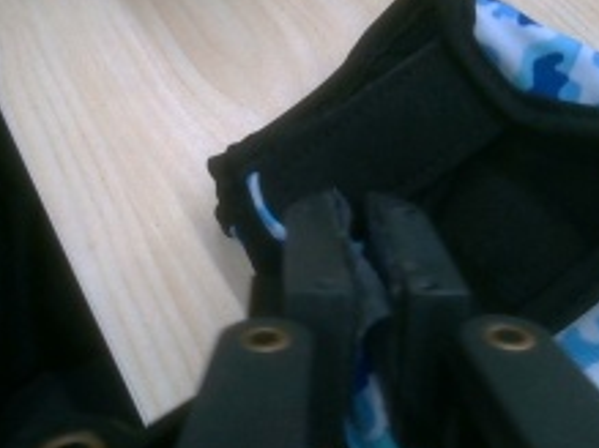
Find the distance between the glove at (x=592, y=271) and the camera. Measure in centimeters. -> Roughly 9.5 cm.
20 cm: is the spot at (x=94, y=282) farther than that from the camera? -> no
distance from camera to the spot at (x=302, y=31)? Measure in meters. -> It's about 0.161 m away.
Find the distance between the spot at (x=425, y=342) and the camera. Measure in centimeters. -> Somewhere near 7.3 cm.
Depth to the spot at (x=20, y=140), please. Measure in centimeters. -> 14.9 cm from the camera.
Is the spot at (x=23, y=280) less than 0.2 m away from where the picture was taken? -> no
